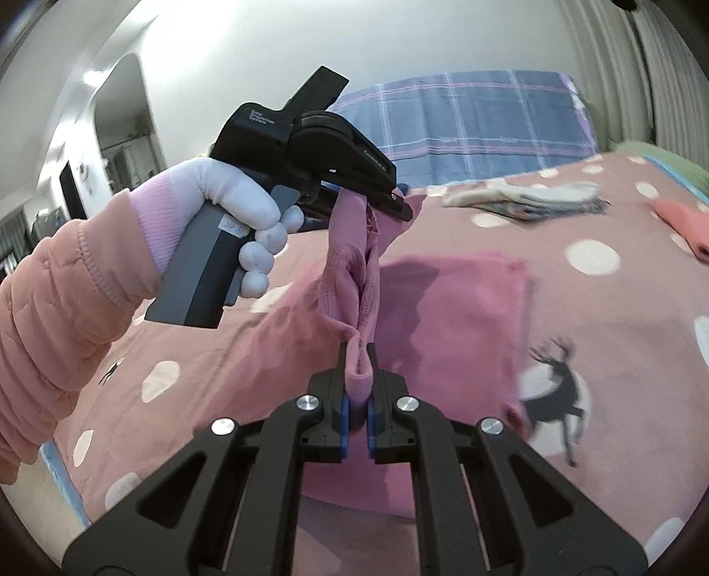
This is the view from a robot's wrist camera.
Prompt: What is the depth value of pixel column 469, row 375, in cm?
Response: 15.4 cm.

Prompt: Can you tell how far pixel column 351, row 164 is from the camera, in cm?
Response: 14.7 cm.

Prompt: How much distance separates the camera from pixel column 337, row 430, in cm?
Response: 7.3 cm.

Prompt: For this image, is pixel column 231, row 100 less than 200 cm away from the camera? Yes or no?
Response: Yes.

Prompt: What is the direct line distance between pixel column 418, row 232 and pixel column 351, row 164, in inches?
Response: 9.6 in.

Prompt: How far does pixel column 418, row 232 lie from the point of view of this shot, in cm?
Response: 37.1 cm.

